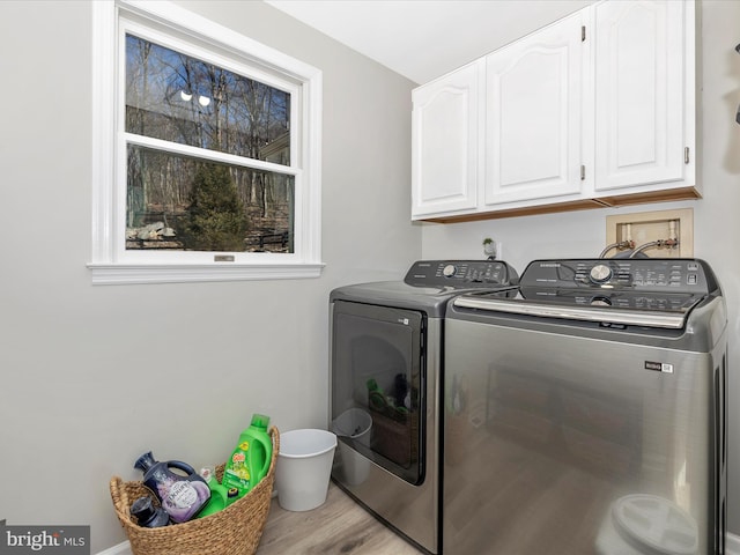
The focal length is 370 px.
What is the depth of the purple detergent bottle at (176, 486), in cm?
134.8
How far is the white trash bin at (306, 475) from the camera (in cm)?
172.3
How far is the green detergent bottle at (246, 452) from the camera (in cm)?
152.8
